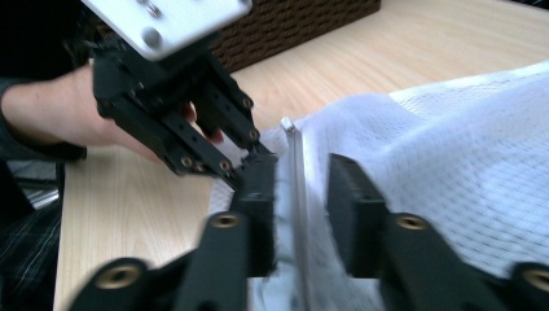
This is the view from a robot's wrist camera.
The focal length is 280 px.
Is pixel <457, 84> more remote from the camera than pixel <158, 152>?
[1] No [2] Yes
=> [2] Yes
Tell me how far into the scene pixel <311, 68> sits, measured from the camera.
[1] 36 cm [2] 5 cm [3] 19 cm [4] 10 cm
=> [1] 36 cm
In three-dimensional space, how far apart are pixel <311, 68> and pixel <158, 152>?
[1] 75 cm [2] 26 cm [3] 44 cm [4] 128 cm
=> [2] 26 cm
